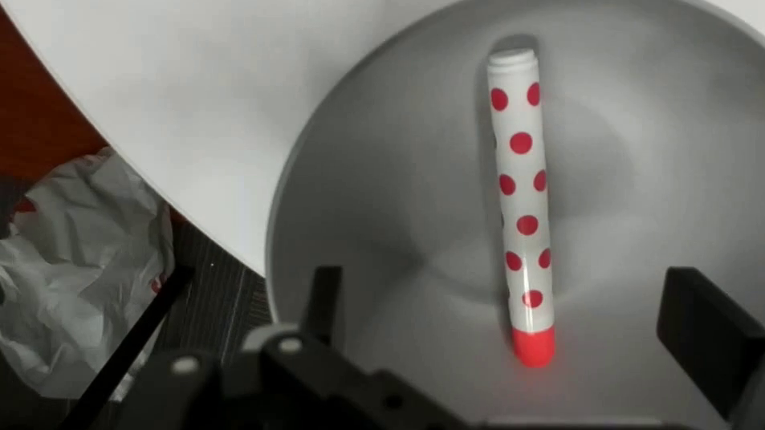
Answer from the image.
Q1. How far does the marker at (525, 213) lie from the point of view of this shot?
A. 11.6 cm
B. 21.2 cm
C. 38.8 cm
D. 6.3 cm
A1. B. 21.2 cm

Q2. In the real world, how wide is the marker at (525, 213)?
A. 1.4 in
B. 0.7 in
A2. B. 0.7 in

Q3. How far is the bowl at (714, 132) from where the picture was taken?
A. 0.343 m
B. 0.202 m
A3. B. 0.202 m

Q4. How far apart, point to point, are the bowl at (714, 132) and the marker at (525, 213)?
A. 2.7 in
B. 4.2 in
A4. A. 2.7 in

